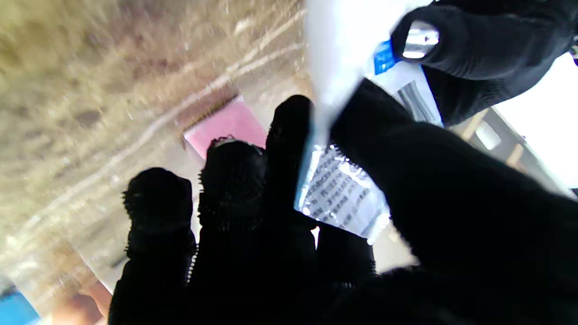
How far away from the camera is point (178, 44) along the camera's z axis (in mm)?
97

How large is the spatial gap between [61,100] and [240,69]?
97 mm

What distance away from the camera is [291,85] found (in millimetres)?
284

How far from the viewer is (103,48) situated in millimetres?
75

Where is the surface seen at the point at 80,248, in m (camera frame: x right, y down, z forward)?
(-0.187, 0.082, 0.228)

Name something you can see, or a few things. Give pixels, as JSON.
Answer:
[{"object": "bag", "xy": [343, 189]}]

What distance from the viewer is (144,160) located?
16.7cm

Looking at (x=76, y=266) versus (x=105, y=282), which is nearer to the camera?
(x=76, y=266)

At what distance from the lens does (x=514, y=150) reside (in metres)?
0.91

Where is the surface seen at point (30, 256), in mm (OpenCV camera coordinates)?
(-167, 63, 161)

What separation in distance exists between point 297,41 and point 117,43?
134mm

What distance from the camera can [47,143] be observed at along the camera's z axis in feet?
0.30

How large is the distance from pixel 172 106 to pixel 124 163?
0.166ft

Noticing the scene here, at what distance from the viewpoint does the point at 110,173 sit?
0.15m

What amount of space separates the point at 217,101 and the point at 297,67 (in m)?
0.11

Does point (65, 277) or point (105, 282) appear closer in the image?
point (65, 277)

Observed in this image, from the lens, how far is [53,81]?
2.86 inches

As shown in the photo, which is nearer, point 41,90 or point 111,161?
point 41,90
